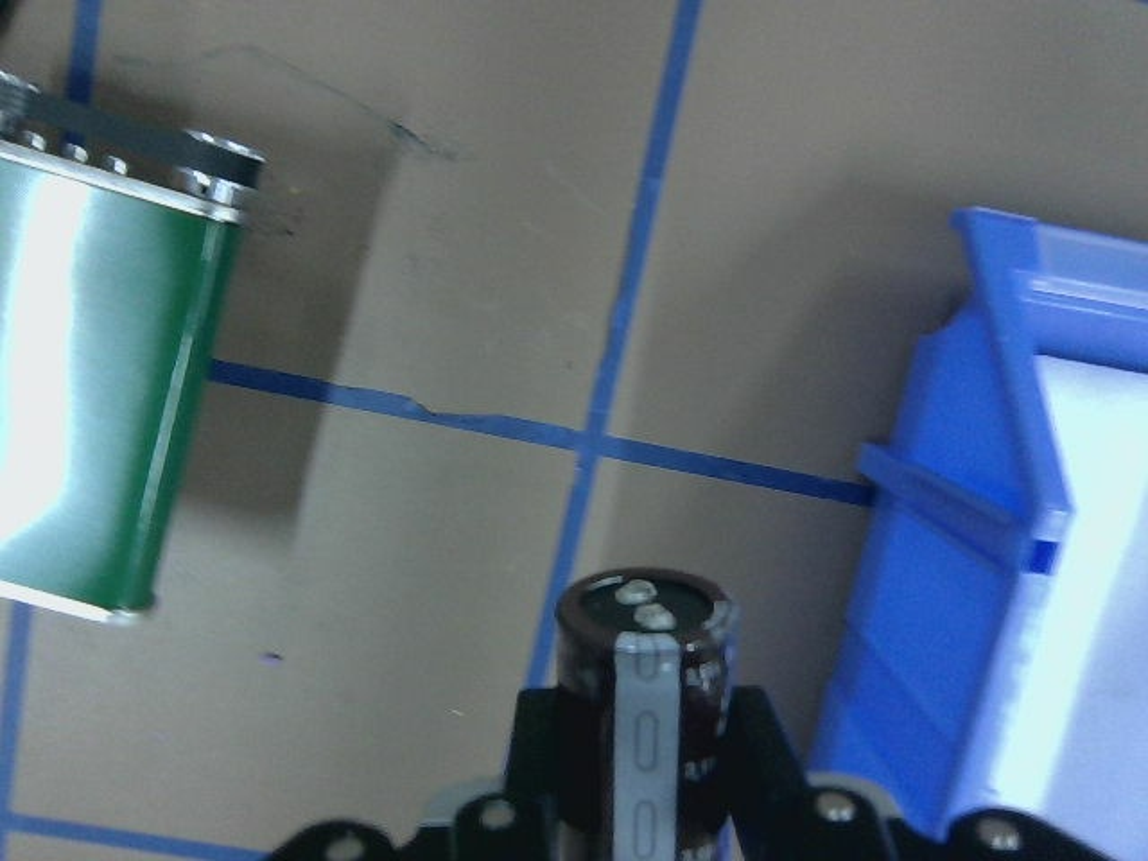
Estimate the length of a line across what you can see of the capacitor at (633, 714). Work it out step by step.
Actual size ≈ 2.8 cm
Edge pixels: (556, 714), (725, 714)
Size in pixels = 725 − 556 = 169 px
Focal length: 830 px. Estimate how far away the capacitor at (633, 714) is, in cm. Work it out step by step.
Distance from the camera = focal length × actual size / size in pixels = 830 × 2.8 / 169 = 13.8 cm
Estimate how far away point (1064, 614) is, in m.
0.40
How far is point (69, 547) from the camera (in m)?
0.30
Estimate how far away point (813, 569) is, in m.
0.40
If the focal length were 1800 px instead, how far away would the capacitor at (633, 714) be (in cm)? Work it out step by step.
Distance from the camera = focal length × actual size / size in pixels = 1800 × 2.8 / 169 = 29.8 cm
